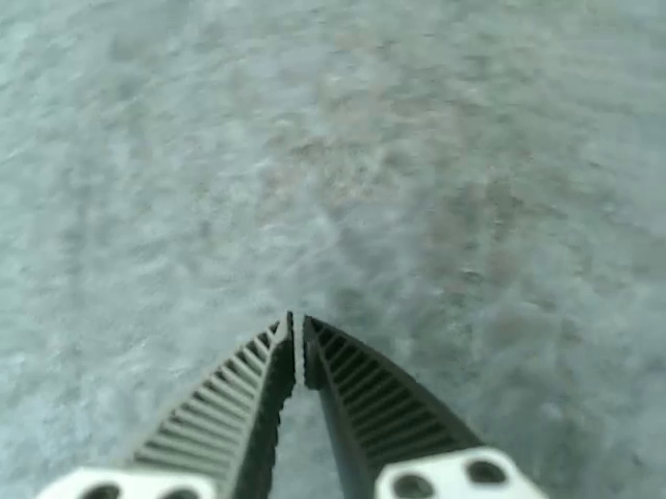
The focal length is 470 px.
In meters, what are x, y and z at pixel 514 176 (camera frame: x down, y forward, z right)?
(-0.026, 0.165, 0.064)

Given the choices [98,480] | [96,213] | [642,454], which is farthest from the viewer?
[96,213]

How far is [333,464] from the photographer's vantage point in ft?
0.471

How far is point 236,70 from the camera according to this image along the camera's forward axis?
0.600ft

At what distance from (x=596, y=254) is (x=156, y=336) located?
14.8 cm

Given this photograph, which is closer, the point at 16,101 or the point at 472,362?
the point at 472,362

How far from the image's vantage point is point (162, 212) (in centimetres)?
16.9

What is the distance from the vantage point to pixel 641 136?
0.166 metres

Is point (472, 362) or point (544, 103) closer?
point (472, 362)

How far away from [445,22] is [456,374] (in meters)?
0.133

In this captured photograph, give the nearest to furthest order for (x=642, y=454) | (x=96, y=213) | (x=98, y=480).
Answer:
(x=98, y=480) < (x=642, y=454) < (x=96, y=213)

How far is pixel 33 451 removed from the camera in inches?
5.87

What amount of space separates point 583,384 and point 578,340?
1.3cm

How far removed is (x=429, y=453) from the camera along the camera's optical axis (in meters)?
0.078

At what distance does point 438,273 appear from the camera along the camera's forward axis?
0.157m

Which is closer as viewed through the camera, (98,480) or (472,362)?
(98,480)

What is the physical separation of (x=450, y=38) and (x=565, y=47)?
1.69 inches

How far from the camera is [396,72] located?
0.179m

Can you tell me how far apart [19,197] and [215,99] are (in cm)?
8.1

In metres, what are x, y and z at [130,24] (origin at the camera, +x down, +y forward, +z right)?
(-0.092, 0.191, -0.081)

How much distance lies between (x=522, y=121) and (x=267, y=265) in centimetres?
10.5

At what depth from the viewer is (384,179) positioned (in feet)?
0.548

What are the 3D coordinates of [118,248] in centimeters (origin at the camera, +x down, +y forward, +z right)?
(-0.1, 16.6, -7.5)
